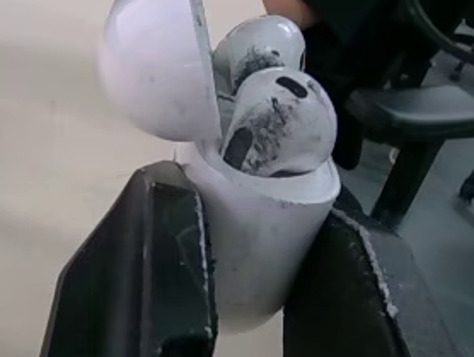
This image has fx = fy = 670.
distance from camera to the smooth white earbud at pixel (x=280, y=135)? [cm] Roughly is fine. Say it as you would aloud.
Eight centimetres
